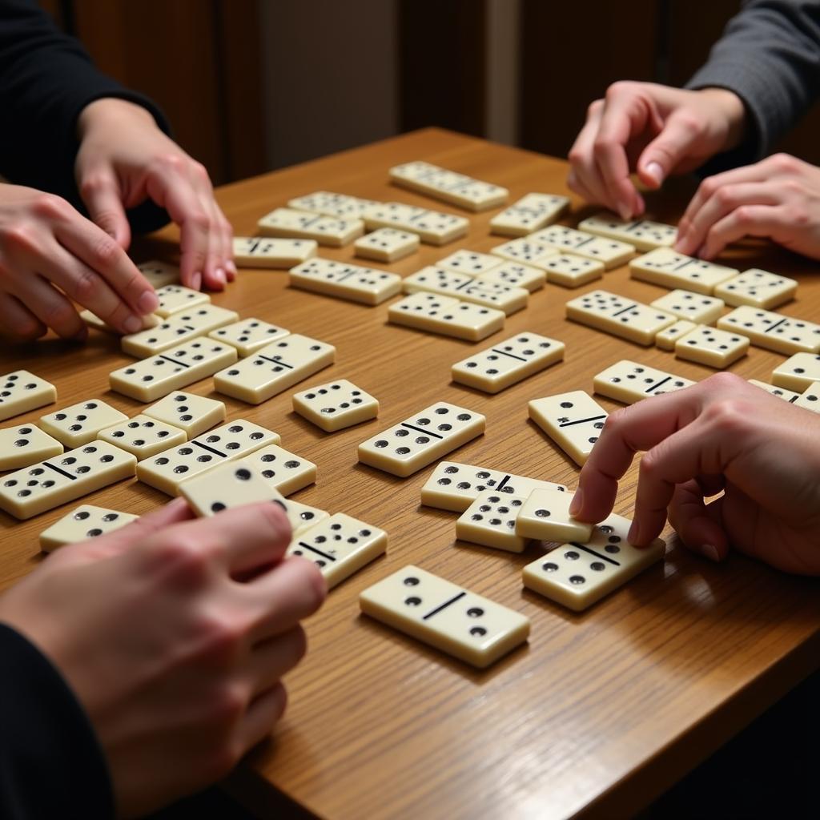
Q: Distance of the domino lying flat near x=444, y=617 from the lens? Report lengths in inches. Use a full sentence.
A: From where the picture was taken, the domino lying flat near x=444, y=617 is about 17.9 inches away.
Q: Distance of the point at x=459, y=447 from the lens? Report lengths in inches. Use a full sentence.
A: From where the picture was taken, the point at x=459, y=447 is about 20.9 inches away.
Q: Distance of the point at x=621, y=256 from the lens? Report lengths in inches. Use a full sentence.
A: From where the picture was taken, the point at x=621, y=256 is about 25.6 inches away.
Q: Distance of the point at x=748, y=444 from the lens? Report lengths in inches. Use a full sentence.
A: From where the picture was taken, the point at x=748, y=444 is about 18.2 inches away.
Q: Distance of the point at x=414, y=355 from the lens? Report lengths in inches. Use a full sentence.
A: From where the picture was taken, the point at x=414, y=355 is about 23.1 inches away.
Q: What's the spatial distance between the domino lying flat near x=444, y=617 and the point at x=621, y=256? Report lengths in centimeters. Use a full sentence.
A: A straight line from the domino lying flat near x=444, y=617 to the point at x=621, y=256 would be 24.3 centimeters long.
